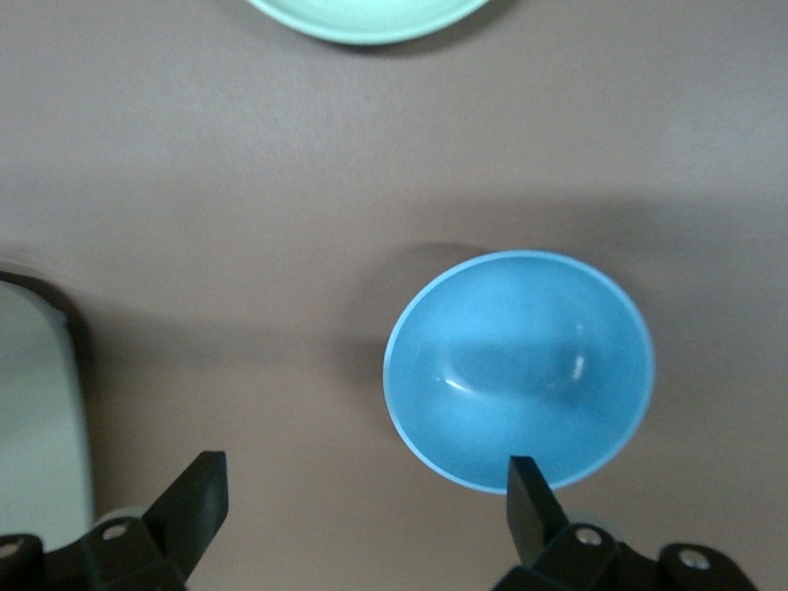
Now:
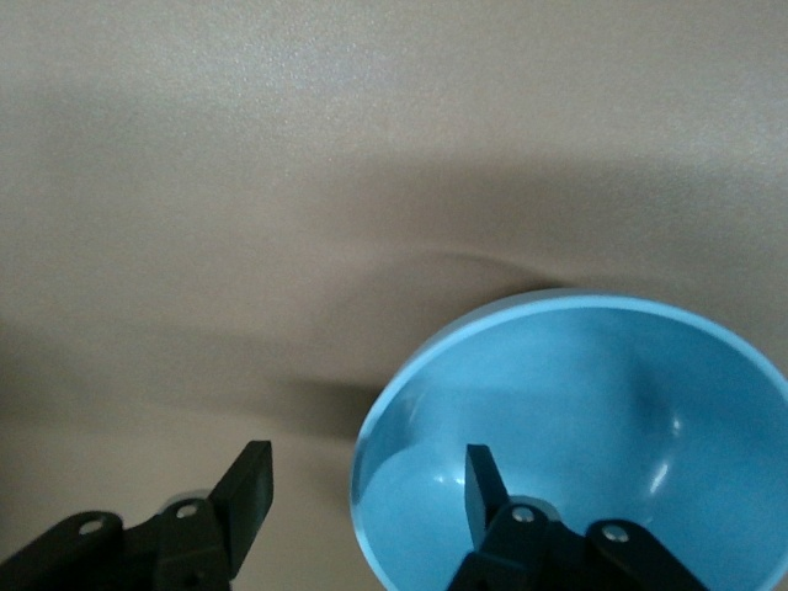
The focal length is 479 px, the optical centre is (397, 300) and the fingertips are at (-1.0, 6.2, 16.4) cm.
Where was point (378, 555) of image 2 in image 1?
[409, 436]
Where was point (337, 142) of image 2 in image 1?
[359, 180]
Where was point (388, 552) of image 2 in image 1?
[416, 433]
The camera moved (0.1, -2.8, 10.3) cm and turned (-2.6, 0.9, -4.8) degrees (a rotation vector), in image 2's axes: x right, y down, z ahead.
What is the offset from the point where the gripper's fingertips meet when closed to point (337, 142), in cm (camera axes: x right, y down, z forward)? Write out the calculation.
Match in image 1: (359, 180)
Lens distortion: small
Without the rotation = (359, 180) rotated by (2.6, -0.9, 4.8) degrees = (362, 153)
Parallax in x = 362 - 337 = 25 px
Pixels from centre = 362 - 397 = -35 px
Depth = (focal length * move right - pixels from centre * move ahead) / parallax = (479 * 0.1 - (-35) * 10.3) / 25 = (47.9 - (-360.5)) / 25 = 408.4 / 25 = 16.3 cm
Right of the camera = (x - centre x) * depth / focal length = (337 - 397) * 16.3 / 479 = -2.0 cm
Down from the camera = (y - centre y) * depth / focal length = (142 - 300) * 16.3 / 479 = -5.4 cm
From the fingertips = (right, down, depth) - fingertips = (-2.0, -5.4, 16.3) - (-1.0, 6.2, 16.4) = (-1.0, -11.6, -0.1) cm
Between the fingers? no
